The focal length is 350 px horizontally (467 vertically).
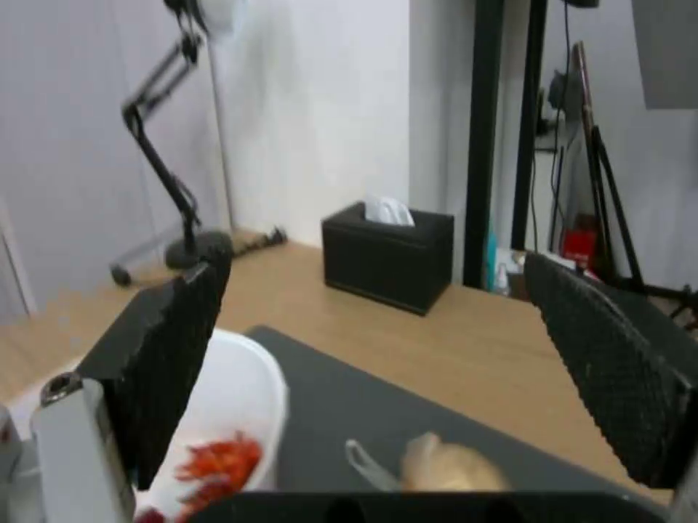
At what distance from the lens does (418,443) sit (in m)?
0.28

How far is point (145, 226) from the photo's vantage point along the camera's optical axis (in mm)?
1090

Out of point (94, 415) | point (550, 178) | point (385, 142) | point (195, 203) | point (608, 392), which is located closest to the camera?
point (94, 415)

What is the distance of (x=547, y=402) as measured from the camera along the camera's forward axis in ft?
1.27

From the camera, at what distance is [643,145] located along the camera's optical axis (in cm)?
208.4

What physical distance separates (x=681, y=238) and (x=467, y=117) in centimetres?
213.5

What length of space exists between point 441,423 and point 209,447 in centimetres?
23.3

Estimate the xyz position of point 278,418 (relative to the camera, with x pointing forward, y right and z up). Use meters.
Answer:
(0.254, -0.051, -0.087)

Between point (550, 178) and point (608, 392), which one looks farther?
point (550, 178)

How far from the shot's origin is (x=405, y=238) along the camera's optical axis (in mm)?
538

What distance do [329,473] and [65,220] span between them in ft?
3.13

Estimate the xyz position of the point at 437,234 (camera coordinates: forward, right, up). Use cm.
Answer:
(54.8, 13.5, 2.8)

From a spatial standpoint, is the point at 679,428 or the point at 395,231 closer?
the point at 679,428

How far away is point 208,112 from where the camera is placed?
2.845 ft

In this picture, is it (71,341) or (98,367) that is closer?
(98,367)

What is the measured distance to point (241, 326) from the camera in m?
0.56

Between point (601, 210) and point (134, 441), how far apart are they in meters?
2.57

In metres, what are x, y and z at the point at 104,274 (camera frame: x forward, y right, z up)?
(1.007, -0.704, -0.035)

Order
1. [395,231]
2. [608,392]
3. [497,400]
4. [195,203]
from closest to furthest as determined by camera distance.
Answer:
[608,392], [497,400], [395,231], [195,203]

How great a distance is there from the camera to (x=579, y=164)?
2.28 meters

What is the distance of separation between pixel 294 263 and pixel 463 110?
0.45 meters

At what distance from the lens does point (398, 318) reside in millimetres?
549

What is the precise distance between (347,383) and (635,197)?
2.51 metres
